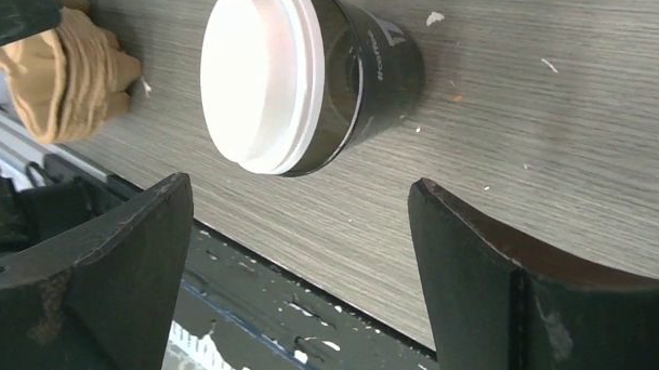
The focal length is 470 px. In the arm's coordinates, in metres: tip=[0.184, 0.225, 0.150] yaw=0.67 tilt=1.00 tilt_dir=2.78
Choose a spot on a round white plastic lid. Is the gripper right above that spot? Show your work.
Round white plastic lid: at (262, 53)
Going straight down, the gripper lands at: (461, 151)
Error right in the image ≈ -0.030 m
Error up in the image ≈ 0.046 m
Image right, in the arm's axes = (cos(yaw), sin(yaw)) = (cos(0.67), sin(0.67)) = (0.784, 0.621)
Image up, in the arm's axes = (-sin(yaw), cos(yaw)) = (-0.621, 0.784)
Move = error right × image right + error up × image up = -0.030 × (0.784, 0.621) + 0.046 × (-0.621, 0.784) = (-0.052, 0.017) m
Goal = tip + move = (0.184, 0.225) + (-0.052, 0.017) = (0.132, 0.242) m
Distance to move = √((-0.052)² + 0.017²) = 0.055 m
Lined up (within 0.02 m)? 0.055 ≥ 0.02, so no
